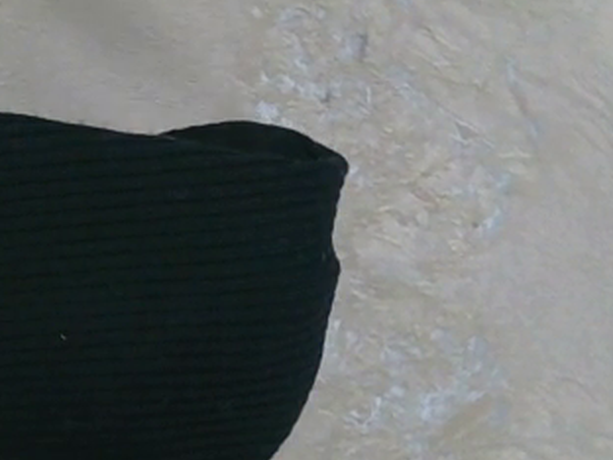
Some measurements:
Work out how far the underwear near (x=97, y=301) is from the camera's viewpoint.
Approximately 3.8 in.
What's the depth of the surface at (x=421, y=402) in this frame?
10.1 in from the camera.
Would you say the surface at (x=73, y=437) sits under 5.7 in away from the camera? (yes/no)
yes
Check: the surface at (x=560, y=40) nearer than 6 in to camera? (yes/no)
no
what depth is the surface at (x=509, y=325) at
About 10.4 in from the camera.
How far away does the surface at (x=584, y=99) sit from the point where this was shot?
About 10.5 in from the camera.
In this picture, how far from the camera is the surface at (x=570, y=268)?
Depth: 10.6 in.
